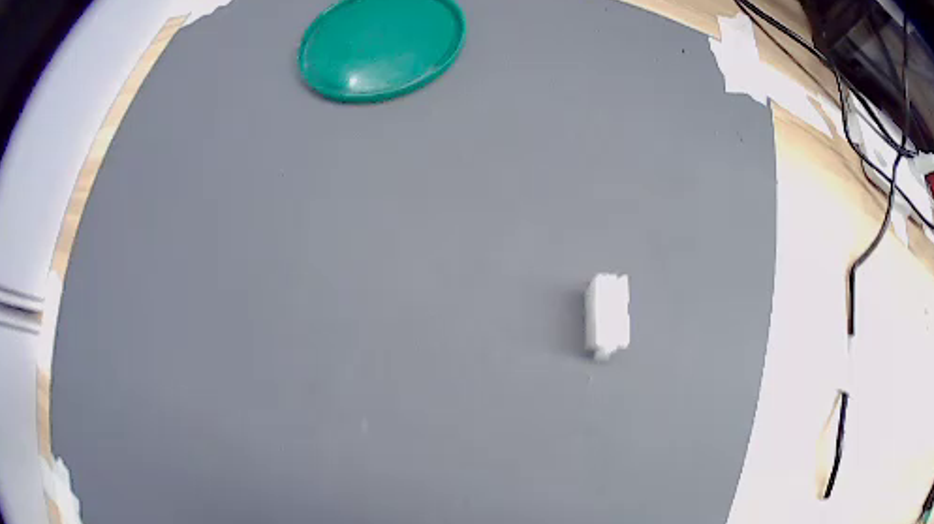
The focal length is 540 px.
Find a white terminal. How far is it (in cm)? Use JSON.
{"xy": [607, 318], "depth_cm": 19.0}
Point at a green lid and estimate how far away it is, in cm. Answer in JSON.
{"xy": [382, 42], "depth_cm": 21.6}
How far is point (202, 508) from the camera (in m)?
0.192
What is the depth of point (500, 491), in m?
0.202
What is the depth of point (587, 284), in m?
0.212
